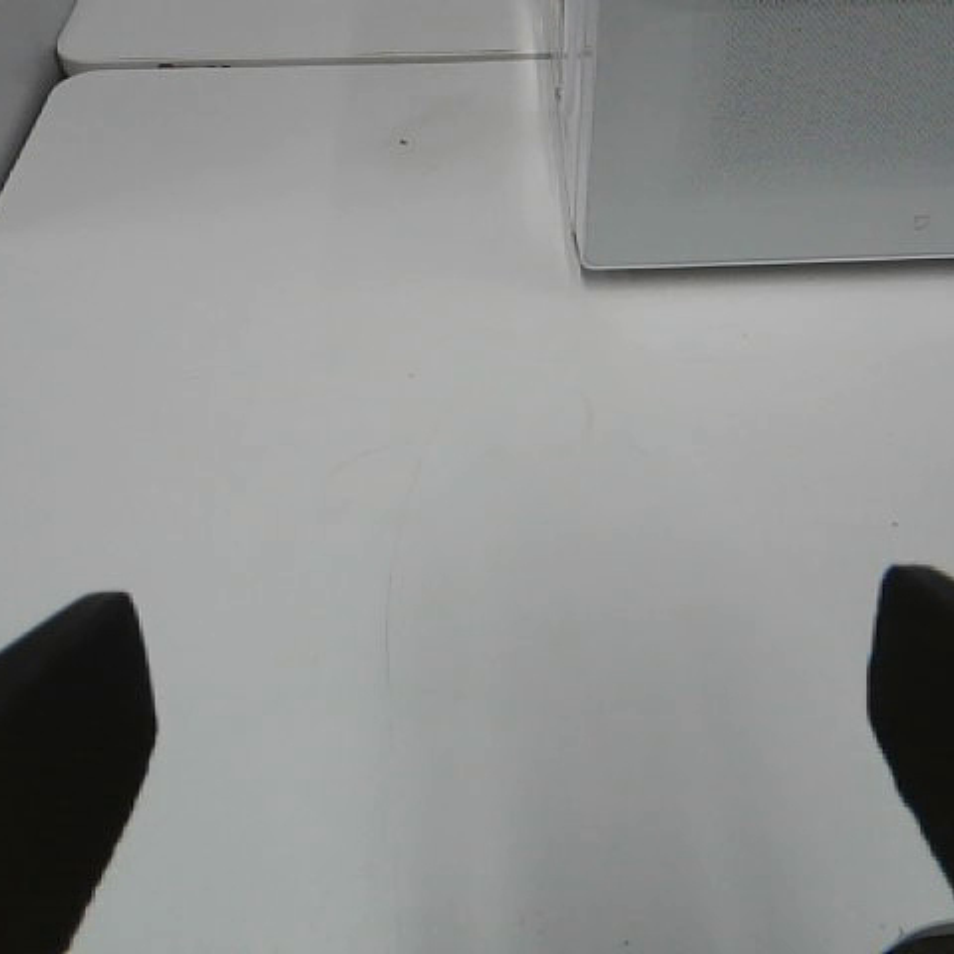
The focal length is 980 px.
What move in the plane at right angles to the fingers makes the tool tip face the microwave near (875,140) head-on? Tell me briefly.
=> Go 18.1 cm right and 3.6 cm up.
